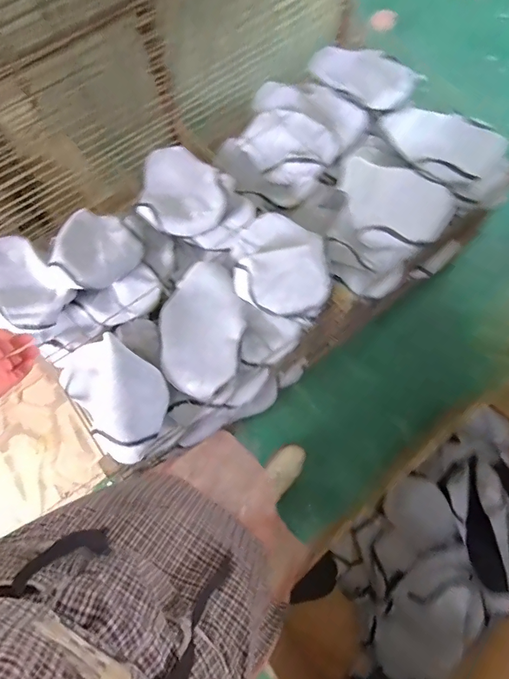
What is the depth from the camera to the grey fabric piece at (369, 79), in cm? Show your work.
Edge pixels: (321, 49), (407, 100)
Physical size across the line of sight ~ 27.0 cm
Size in the image = sqrt((407 - 321)**2 + (100 - 49)**2) = 100 px
Focal length ~ 410 px
Depth = focal length * physical size / size in the image = 410 * 27.0 / 100 = 110.7 cm
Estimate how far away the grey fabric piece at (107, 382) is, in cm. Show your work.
Edge pixels: (67, 357), (160, 429)
Physical size across the line of sight ~ 23.5 cm
Size in the image = sqrt((160 - 67)**2 + (429 - 357)**2) = 118 px
Depth = focal length * physical size / size in the image = 410 * 23.5 / 118 = 81.7 cm
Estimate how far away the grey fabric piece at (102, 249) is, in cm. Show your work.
Edge pixels: (64, 223), (128, 274)
Physical size across the line of sight ~ 18.4 cm
Size in the image = sqrt((128 - 64)**2 + (274 - 223)**2) = 82 px
Depth = focal length * physical size / size in the image = 410 * 18.4 / 82 = 92.0 cm
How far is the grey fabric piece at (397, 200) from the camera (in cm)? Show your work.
Edge pixels: (339, 183), (454, 213)
Physical size across the line of sight ~ 26.4 cm
Size in the image = sqrt((454 - 339)**2 + (213 - 183)**2) = 119 px
Depth = focal length * physical size / size in the image = 410 * 26.4 / 119 = 91.0 cm
